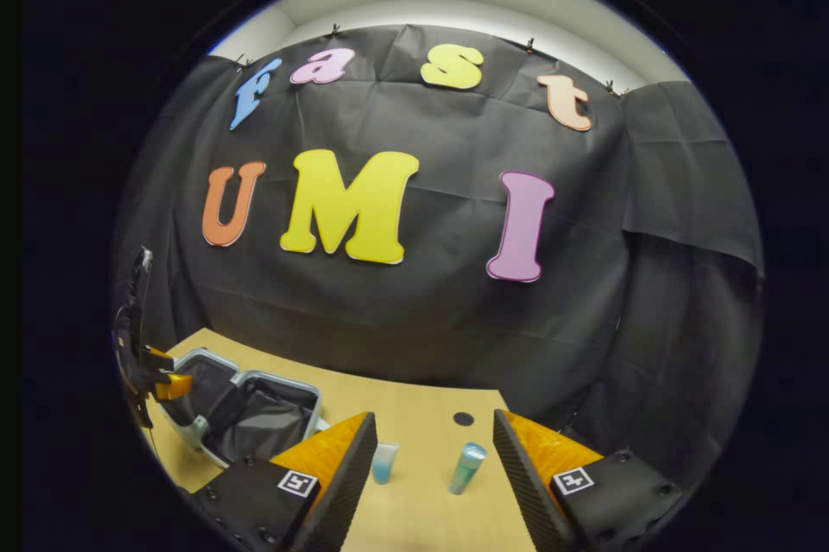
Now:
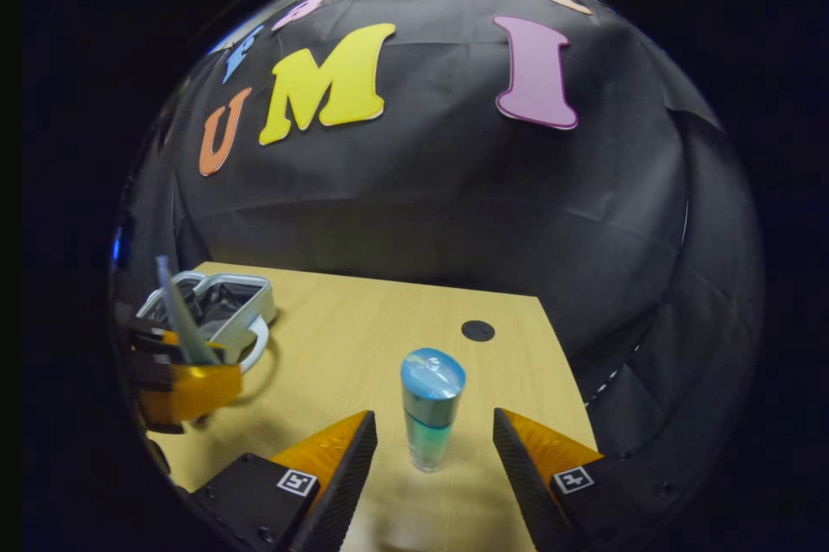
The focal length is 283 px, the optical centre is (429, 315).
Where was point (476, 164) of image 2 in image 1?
[464, 302]
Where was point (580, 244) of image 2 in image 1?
[531, 354]
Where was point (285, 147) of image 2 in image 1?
[309, 262]
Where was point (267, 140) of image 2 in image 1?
[289, 247]
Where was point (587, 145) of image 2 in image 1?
[545, 284]
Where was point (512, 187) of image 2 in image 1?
[487, 318]
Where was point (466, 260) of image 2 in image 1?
[448, 369]
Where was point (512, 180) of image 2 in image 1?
[488, 314]
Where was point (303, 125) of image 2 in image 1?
[329, 249]
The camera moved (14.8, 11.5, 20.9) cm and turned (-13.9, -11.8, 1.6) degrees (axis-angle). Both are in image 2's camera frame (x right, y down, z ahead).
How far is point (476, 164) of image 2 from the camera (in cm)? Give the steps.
Same point in image 1: (464, 302)
Lens distortion: too large to triangulate
Depth ≈ 47.6 cm
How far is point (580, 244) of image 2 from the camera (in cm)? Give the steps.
Same point in image 1: (531, 354)
Lens distortion: too large to triangulate
Depth ≈ 55.7 cm
